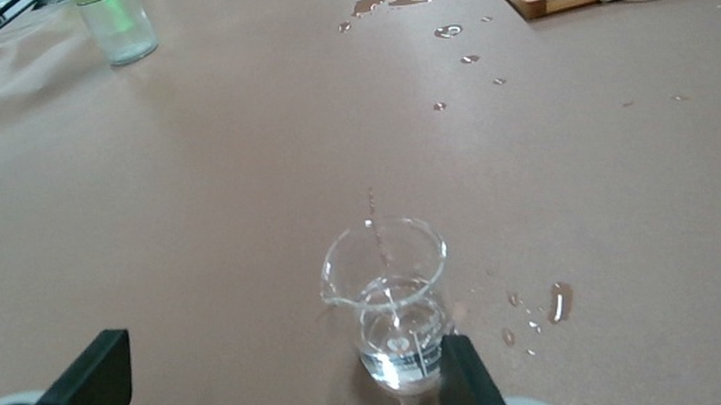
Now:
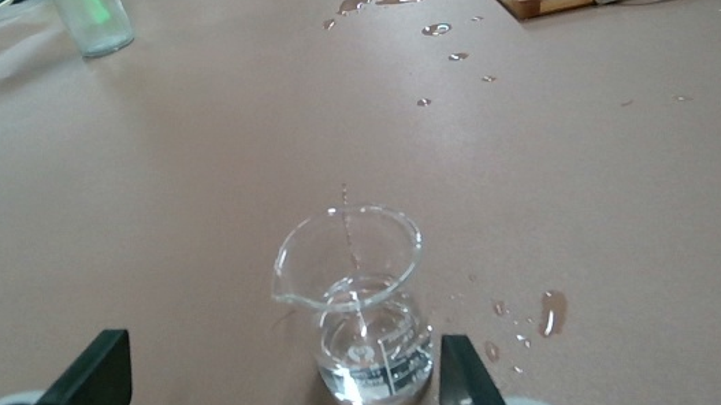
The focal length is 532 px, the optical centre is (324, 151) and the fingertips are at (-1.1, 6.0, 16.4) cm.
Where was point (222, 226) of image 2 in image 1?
[261, 232]
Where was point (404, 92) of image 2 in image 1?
[420, 96]
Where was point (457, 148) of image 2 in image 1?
[472, 151]
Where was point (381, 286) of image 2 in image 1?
[411, 284]
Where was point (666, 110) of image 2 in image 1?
[665, 110]
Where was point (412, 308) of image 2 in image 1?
[438, 303]
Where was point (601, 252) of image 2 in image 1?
[603, 246]
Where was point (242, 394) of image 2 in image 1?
[294, 379]
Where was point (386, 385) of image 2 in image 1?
[419, 369]
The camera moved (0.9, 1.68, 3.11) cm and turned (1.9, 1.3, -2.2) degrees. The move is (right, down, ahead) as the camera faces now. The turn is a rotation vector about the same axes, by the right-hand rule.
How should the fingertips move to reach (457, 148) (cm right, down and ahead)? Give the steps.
In image 1: (472, 151)
Lens distortion: small
Without the rotation = (472, 151) rotated by (-1.9, -1.3, 2.2) degrees = (459, 174)
Parallax in y = 174 - 148 = 26 px
Pixels from centre = 174 - 151 = 23 px
Depth = (focal length * move down - pixels from centre * move ahead) / parallax = (532 * 1.68 - 23 * 3.11) / 26 = (893.76 - 71.53) / 26 = 822.23 / 26 = 31.6 cm
Right of the camera = (x - centre x) * depth / focal length = (457 - 324) * 31.6 / 532 = 7.9 cm
Down from the camera = (y - centre y) * depth / focal length = (148 - 151) * 31.6 / 532 = -0.2 cm
From the fingertips = (right, down, depth) - fingertips = (7.9, -0.2, 31.6) - (-1.1, 6.0, 16.4) = (9.0, -6.2, 15.2) cm
Is that point where the fingertips would close? no
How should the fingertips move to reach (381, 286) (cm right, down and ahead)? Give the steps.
In image 1: (411, 284)
Lens distortion: small, but there's too little parallax to triangulate reliably
Depth by eye: about 22.7 cm
Right of the camera = (x - centre x) * depth / focal length = (381 - 324) * 22.7 / 532 = 2.4 cm
Down from the camera = (y - centre y) * depth / focal length = (286 - 151) * 22.7 / 532 = 5.8 cm
From the fingertips = (right, down, depth) - fingertips = (2.4, 5.8, 22.7) - (-1.1, 6.0, 16.4) = (3.5, -0.2, 6.3) cm
Is that point where the fingertips would close? no
